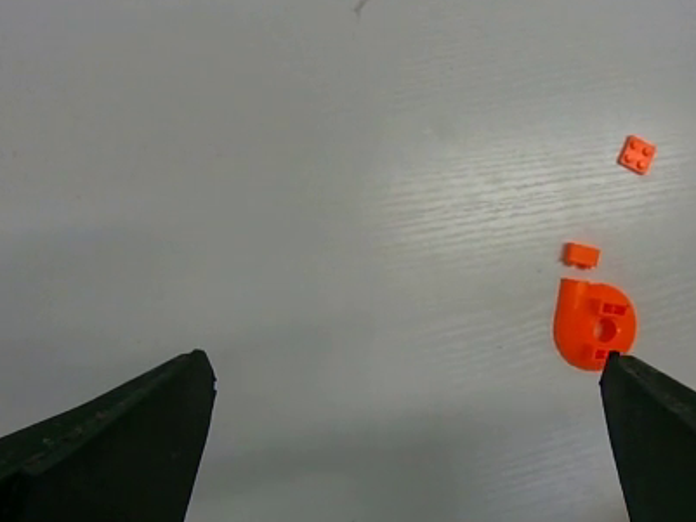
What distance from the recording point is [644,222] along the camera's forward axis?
0.351 m

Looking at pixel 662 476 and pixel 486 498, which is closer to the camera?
pixel 662 476

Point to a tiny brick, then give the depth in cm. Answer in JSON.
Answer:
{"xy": [580, 254], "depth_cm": 34.4}

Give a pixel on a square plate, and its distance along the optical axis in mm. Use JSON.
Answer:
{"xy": [636, 155], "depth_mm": 349}

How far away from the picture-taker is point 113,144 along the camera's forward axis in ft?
1.088

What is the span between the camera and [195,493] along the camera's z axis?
33.8 cm

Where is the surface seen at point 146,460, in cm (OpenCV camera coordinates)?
(-3.4, 3.4, 12.1)

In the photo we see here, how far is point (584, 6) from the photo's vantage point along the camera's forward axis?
1.132 feet

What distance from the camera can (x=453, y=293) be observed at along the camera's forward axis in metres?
0.345

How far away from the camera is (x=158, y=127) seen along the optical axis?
332 mm

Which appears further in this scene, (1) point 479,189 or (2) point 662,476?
(1) point 479,189

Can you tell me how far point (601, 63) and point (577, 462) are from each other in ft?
0.701

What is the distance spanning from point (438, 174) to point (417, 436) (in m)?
0.134

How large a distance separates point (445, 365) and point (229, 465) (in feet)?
0.384

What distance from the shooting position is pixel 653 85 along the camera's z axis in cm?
34.9

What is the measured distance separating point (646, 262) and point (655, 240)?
1.3 centimetres

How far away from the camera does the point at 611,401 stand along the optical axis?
0.444 ft

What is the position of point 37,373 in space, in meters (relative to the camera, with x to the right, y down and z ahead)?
(-0.142, 0.052, 0.332)

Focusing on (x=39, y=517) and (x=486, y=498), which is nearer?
(x=39, y=517)
